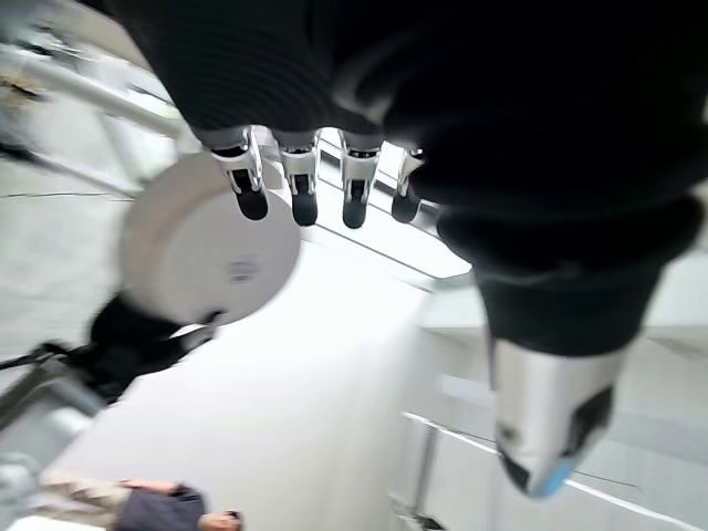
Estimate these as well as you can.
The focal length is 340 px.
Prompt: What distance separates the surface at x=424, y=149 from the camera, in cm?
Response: 6.9 centimetres

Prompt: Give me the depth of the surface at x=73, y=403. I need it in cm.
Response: 33.7 centimetres

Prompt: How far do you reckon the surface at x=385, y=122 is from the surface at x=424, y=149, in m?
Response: 0.010 metres

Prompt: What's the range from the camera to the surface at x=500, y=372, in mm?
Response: 86 millimetres

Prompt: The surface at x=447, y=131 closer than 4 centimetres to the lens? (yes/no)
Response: No

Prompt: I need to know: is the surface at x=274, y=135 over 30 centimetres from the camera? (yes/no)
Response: No

